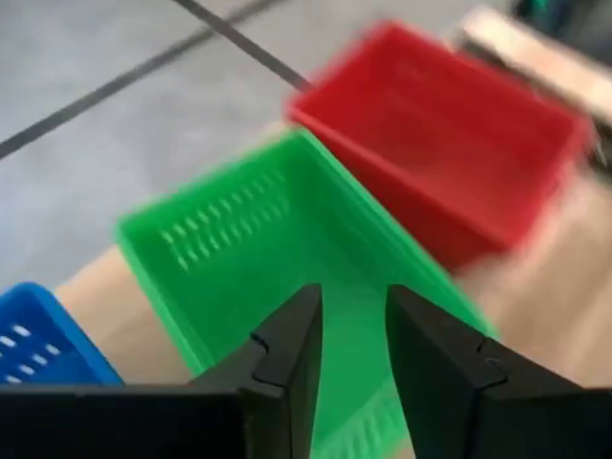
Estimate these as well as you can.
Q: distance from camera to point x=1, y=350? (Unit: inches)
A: 7.8 inches
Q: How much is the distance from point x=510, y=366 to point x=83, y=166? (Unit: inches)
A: 68.4 inches
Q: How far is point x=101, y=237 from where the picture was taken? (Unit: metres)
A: 1.409 metres
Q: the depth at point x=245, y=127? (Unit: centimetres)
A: 166.2 centimetres
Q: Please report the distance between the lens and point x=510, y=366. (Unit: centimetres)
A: 6.2 centimetres
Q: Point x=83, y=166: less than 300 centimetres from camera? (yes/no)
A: yes
